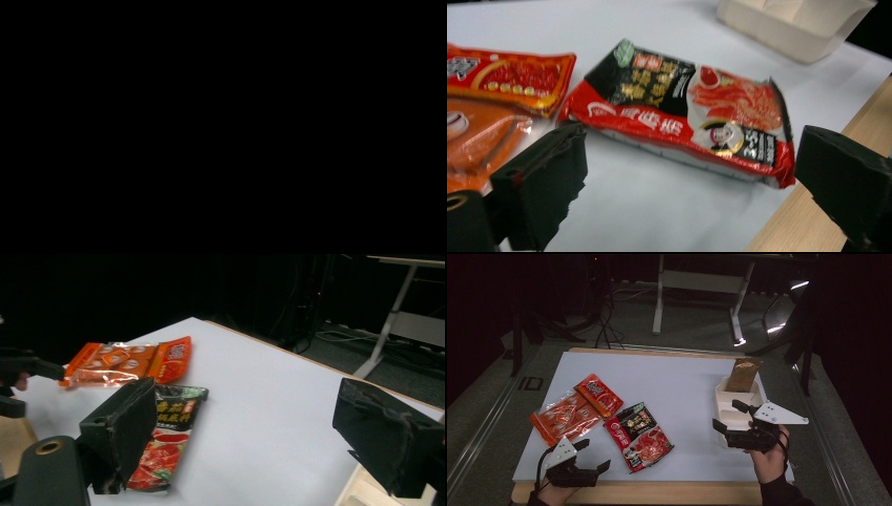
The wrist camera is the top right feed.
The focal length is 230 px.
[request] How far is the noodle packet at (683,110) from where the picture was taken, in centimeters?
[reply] I'd say 21.6 cm.
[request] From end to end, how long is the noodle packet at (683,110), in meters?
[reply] It measures roughly 0.192 m.
